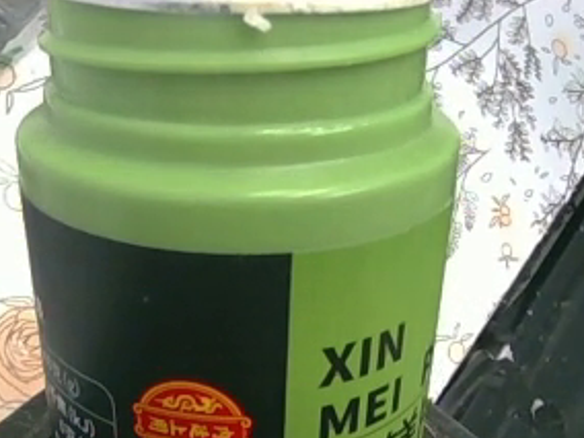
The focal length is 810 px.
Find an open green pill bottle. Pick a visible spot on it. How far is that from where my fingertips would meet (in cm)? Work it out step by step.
Where the fingertips would meet: at (237, 392), depth ~ 14.9 cm
Open green pill bottle: at (241, 391), depth ~ 8.0 cm
Forward = object depth - fingertip depth = 8.0 - 14.9 = -6.9 cm
Right of the fingertips ~ 0.1 cm
Down from the fingertips ~ -0.8 cm
Distance = sqrt(forward**2 + right**2 + down**2) = sqrt((-6.9)**2 + 0.1**2 + (-0.8)**2) = 6.9 cm
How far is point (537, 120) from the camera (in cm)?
34.6
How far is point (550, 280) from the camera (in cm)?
33.5
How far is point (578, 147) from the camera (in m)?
0.357
